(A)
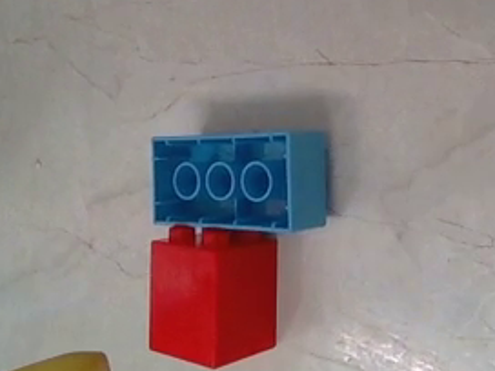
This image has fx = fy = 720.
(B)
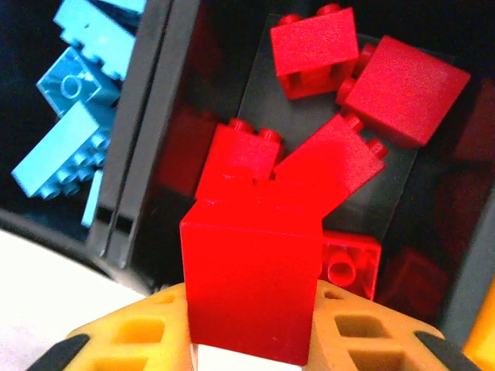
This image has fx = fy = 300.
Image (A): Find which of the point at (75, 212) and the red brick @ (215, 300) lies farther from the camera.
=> point at (75, 212)
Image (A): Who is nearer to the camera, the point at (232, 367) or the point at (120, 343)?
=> point at (232, 367)
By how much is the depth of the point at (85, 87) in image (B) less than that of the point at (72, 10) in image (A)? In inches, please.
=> 6.1
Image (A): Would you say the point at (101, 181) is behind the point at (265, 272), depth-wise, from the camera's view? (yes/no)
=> yes
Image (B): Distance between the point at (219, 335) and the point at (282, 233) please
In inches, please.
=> 1.3
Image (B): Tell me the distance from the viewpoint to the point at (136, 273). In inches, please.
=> 4.7
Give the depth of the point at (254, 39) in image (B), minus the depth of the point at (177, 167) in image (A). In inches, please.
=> -4.1
